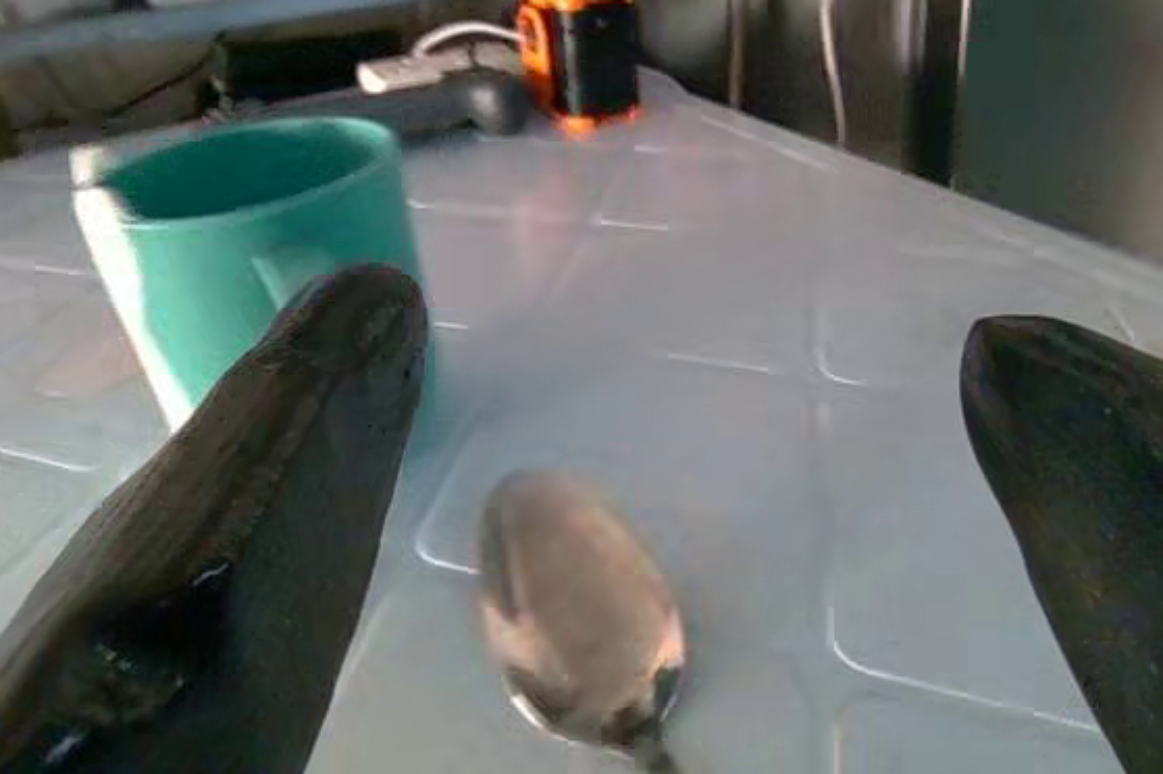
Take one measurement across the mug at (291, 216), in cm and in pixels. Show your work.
Physical size ≈ 8.0 cm
Endpoints: (110, 300), (401, 166)
Apparent size = sqrt((401 - 110)^2 + (300 - 166)^2) = 320 px
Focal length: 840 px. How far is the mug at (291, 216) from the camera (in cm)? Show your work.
Depth = focal length * physical size / apparent size = 840 * 8.0 / 320 = 21.0 cm
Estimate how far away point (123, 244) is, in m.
0.20
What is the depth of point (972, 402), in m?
0.10
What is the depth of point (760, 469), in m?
0.24
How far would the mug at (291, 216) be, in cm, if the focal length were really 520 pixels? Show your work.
Depth = focal length * physical size / apparent size = 520 * 8.0 / 320 = 13.0 cm
